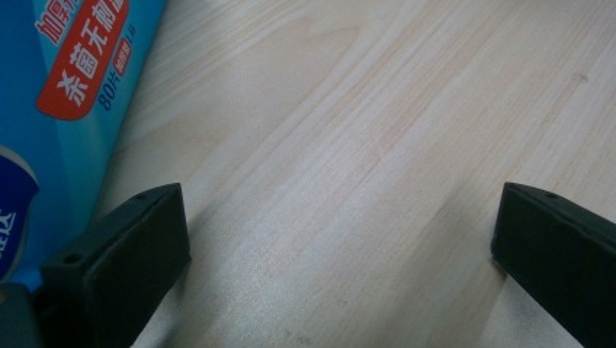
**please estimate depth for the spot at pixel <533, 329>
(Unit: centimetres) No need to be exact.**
9 cm from the camera.

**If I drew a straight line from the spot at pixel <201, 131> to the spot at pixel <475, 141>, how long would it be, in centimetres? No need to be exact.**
Close to 10 cm.

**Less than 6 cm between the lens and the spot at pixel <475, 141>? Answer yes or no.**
No

